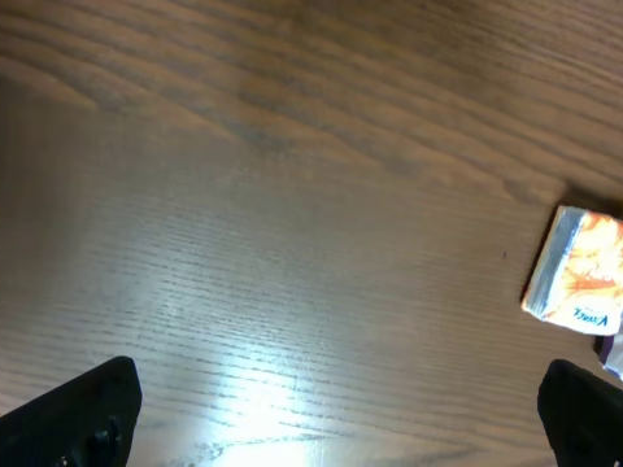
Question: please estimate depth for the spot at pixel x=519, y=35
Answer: 24.5 centimetres.

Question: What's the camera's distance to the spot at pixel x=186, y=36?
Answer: It's about 23.0 centimetres away.

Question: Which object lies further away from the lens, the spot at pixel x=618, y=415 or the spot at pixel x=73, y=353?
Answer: It would be the spot at pixel x=73, y=353.

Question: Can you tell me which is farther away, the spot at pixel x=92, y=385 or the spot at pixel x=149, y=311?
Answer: I think the spot at pixel x=149, y=311.

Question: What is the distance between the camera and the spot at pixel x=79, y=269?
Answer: That's 24.9 centimetres.

